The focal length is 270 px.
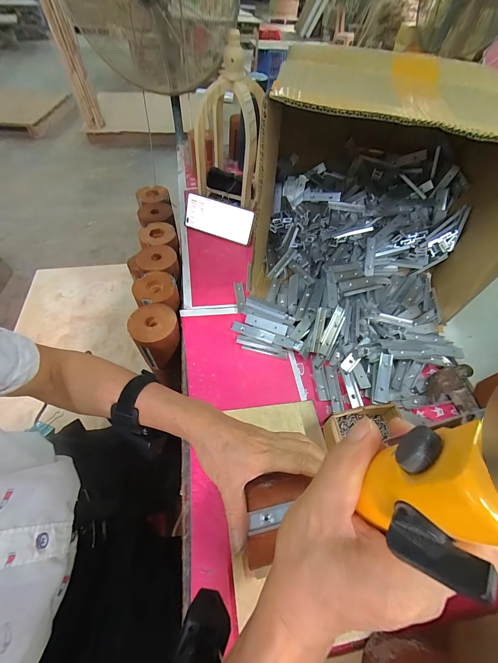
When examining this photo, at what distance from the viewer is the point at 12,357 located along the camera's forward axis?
27.0 centimetres

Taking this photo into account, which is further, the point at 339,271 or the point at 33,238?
the point at 33,238

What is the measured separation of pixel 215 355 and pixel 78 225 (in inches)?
73.47

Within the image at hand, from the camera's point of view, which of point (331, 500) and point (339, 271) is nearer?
point (331, 500)

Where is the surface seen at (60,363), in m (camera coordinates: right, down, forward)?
(-0.232, 0.039, 0.330)

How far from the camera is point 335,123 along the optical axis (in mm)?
522

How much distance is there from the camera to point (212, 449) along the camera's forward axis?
27.3cm

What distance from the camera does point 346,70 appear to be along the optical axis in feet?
1.205

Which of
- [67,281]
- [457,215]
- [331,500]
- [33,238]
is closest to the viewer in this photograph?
[331,500]

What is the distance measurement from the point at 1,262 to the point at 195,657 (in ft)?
5.901

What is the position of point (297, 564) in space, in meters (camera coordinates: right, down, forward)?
(0.025, 0.120, 0.138)

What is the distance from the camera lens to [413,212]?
57.8 centimetres

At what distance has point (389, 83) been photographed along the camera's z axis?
1.250 feet

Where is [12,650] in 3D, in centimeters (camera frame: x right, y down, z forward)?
(-16.8, 22.8, 19.2)

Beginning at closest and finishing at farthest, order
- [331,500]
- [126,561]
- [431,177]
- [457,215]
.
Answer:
[331,500] → [126,561] → [457,215] → [431,177]

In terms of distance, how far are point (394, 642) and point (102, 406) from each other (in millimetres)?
371

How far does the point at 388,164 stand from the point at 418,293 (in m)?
0.297

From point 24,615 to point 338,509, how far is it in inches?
10.33

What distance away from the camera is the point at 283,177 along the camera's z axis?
0.649 metres

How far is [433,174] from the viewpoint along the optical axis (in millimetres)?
571

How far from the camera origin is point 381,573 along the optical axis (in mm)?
111

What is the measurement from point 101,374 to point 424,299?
57.2 centimetres

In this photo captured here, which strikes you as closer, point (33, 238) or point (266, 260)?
point (266, 260)
